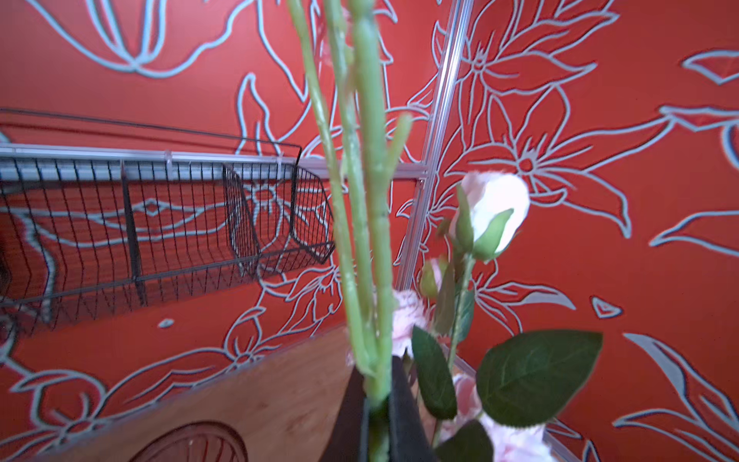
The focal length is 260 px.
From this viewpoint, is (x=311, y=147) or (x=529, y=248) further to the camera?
(x=529, y=248)

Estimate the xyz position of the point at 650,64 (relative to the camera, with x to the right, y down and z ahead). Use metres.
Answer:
(0.420, -0.225, 0.395)

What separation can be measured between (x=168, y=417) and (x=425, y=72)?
0.801 meters

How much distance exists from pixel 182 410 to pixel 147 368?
0.089m

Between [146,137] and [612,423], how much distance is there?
0.873m

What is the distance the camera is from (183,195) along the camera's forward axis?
0.386 metres

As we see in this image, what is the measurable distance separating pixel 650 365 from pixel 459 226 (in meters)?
0.522

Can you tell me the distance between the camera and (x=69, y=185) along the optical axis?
0.308 metres

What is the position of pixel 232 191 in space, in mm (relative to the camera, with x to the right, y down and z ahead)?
(-229, -45, 412)

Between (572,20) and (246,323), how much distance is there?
0.812 meters

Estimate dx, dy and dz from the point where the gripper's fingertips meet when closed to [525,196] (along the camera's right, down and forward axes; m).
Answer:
(0.097, -0.066, 0.074)

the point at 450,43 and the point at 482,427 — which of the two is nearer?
the point at 482,427

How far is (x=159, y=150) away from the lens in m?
0.349

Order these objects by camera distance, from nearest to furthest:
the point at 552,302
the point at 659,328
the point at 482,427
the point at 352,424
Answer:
the point at 352,424 < the point at 482,427 < the point at 659,328 < the point at 552,302

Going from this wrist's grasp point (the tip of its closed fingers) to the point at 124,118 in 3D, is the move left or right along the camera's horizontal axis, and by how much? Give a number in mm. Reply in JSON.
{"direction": "left", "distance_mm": 309}

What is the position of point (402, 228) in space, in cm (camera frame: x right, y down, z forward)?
(7.9, 1.7, 75.6)

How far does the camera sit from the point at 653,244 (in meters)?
0.412

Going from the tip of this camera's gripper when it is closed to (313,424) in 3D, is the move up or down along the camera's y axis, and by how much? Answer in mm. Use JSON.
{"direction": "down", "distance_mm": 281}

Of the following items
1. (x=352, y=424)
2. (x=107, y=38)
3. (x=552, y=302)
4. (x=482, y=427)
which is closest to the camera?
(x=352, y=424)

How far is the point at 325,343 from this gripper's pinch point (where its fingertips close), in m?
0.582

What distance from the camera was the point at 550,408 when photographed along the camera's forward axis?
11.8cm

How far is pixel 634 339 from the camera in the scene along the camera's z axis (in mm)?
442

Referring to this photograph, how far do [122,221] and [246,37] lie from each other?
11.56 inches

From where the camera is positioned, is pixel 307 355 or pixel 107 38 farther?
pixel 307 355

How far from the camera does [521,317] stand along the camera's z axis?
579 millimetres

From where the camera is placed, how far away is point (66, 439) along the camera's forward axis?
389mm

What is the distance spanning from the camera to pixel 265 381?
0.511 meters
